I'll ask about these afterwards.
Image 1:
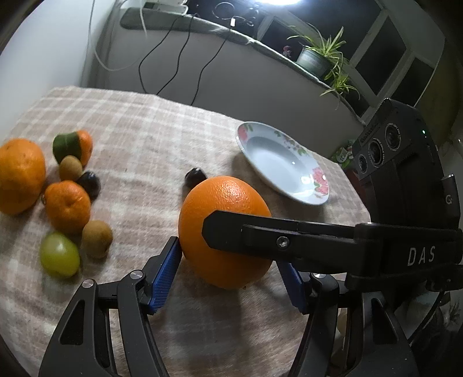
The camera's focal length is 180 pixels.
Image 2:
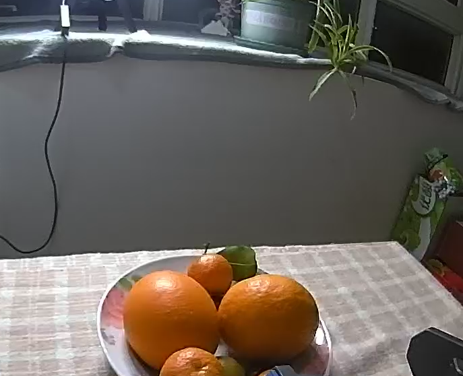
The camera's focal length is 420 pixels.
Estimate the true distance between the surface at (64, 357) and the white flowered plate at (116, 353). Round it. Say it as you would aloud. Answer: Five centimetres
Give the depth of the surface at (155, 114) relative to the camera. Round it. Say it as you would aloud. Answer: Sixty-five centimetres
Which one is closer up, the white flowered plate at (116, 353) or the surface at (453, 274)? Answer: The white flowered plate at (116, 353)
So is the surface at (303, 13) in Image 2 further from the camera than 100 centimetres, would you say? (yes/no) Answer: No
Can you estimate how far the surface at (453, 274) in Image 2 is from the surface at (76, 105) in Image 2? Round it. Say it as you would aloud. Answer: Eighty-eight centimetres
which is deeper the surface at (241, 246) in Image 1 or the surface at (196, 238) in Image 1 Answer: The surface at (196, 238) in Image 1
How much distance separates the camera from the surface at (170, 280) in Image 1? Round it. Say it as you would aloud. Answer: Nine centimetres
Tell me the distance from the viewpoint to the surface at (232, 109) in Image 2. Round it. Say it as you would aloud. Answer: Seventy centimetres
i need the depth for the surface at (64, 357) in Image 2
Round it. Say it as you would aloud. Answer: Twenty-seven centimetres
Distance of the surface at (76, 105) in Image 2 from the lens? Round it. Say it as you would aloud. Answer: Fifty-nine centimetres
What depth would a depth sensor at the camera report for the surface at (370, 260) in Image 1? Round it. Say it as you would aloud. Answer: Four centimetres
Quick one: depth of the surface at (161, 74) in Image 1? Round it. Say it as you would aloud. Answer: Forty-four centimetres
